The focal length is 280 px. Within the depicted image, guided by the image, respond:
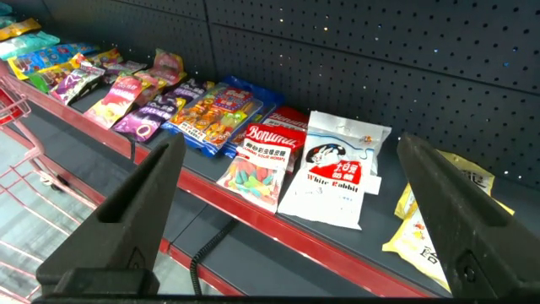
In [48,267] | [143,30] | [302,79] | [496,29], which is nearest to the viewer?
[48,267]

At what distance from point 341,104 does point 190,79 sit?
428mm

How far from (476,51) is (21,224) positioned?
1.462 meters

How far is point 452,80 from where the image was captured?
0.485m

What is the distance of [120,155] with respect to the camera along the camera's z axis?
108.4 cm

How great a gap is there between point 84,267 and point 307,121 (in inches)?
23.72

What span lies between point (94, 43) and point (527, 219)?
1309mm

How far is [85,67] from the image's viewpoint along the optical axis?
2.656 feet

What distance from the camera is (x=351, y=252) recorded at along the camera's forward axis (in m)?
0.442

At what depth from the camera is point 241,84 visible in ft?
2.299

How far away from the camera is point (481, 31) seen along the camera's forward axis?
42.3cm

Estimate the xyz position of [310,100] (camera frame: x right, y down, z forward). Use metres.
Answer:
(0.095, -0.128, 0.667)

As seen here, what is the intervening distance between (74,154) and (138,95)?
24.34 inches

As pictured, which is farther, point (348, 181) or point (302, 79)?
point (302, 79)

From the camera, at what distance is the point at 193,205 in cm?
95.9

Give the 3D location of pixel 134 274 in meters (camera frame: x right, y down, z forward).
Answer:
(-0.032, 0.028, 0.064)

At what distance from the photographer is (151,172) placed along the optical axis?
96 millimetres

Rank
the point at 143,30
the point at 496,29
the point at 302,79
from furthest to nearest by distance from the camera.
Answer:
the point at 143,30 → the point at 302,79 → the point at 496,29

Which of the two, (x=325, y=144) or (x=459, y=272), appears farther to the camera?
(x=325, y=144)

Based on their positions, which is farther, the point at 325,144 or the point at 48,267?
the point at 325,144

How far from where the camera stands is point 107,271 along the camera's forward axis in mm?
64

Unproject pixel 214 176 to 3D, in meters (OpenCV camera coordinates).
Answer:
(-0.111, 0.044, 0.547)

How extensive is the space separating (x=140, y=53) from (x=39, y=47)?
37.5 centimetres
